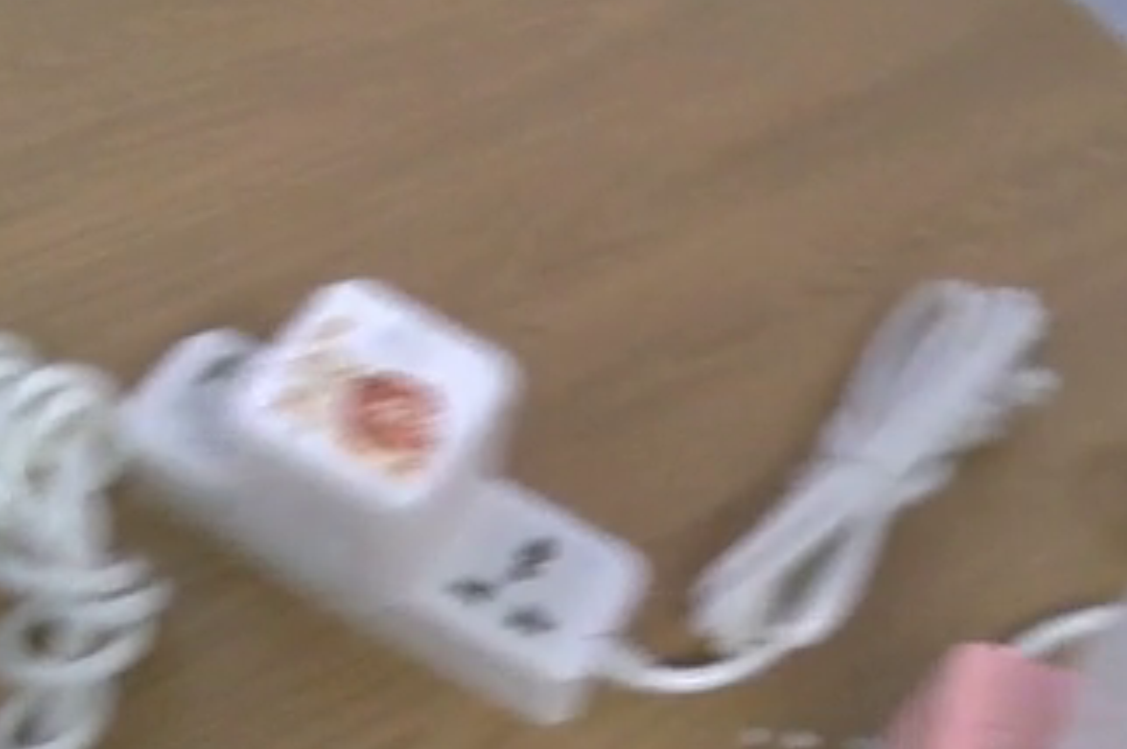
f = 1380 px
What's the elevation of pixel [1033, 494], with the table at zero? Its height is 0.0 in.
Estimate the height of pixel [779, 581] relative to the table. Its height is 1.2 in.
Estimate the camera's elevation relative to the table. It's 14.8 in up.
